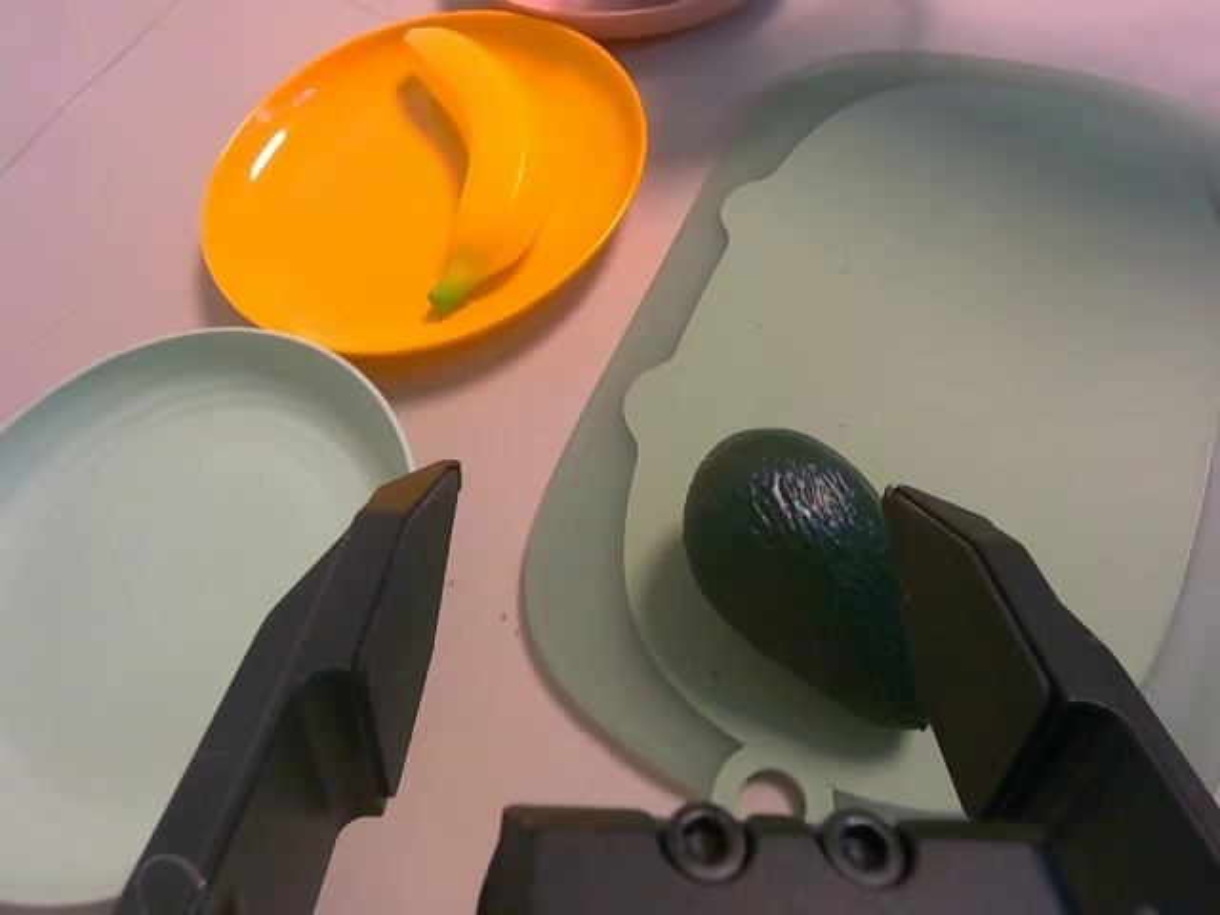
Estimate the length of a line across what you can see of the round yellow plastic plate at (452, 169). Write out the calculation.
True span ≈ 20.9 cm
Edge pixels: (219, 286), (630, 80)
Span in the image = √((630 − 219)² + (286 − 80)²) = 460 px
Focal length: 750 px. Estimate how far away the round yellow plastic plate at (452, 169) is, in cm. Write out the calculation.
Depth = focal length × true span ÷ span in the image = 750 × 20.9 ÷ 460 = 34.1 cm
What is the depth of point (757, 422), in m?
0.296
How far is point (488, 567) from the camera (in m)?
0.295
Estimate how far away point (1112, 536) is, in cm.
24.9
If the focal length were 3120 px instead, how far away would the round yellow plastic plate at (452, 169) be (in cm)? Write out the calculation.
Depth = focal length × true span ÷ span in the image = 3120 × 20.9 ÷ 460 = 141.8 cm
